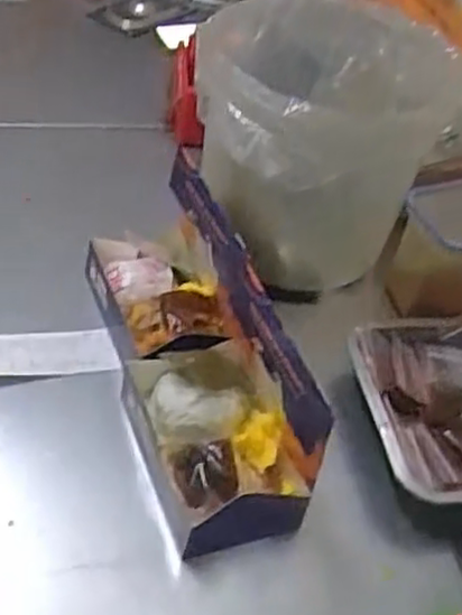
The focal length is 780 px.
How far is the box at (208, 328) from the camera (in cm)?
72.2
